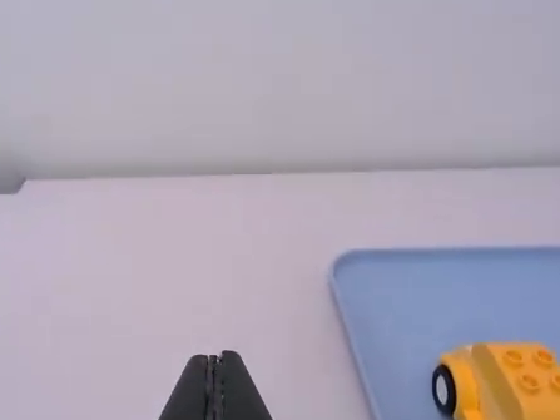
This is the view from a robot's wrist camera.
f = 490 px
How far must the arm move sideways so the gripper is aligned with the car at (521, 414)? About 15.1 centimeters to the right.
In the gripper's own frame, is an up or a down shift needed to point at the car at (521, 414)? It's down in the gripper's frame.
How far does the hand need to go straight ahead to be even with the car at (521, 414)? Approximately 10.0 centimeters.
